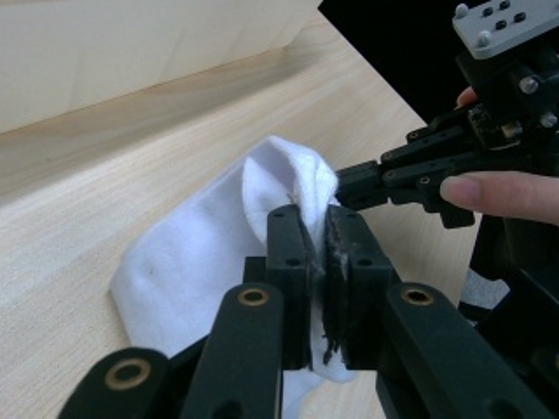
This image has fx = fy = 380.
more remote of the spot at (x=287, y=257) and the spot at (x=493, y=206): spot at (x=493, y=206)
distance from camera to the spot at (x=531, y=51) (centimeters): 15.7
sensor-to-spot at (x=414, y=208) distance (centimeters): 32.9
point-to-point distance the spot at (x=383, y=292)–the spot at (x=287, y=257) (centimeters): 2.1
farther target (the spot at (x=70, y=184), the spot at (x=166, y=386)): spot at (x=70, y=184)
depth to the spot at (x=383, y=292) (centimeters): 7.5
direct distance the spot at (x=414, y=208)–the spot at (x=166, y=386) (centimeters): 30.6
